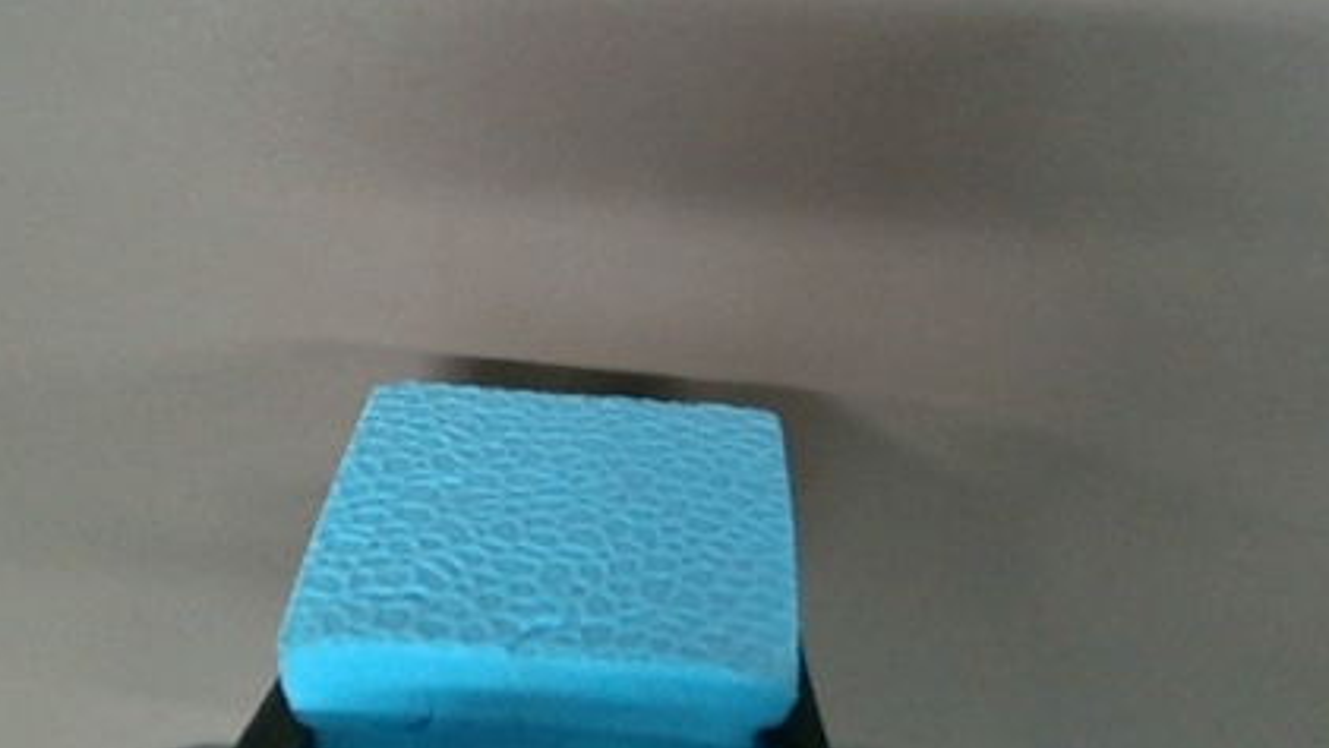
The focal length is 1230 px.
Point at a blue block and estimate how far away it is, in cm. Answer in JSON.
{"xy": [544, 629], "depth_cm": 13.4}
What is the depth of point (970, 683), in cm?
21.7
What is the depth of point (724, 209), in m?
0.19
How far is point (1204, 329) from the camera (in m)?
0.19
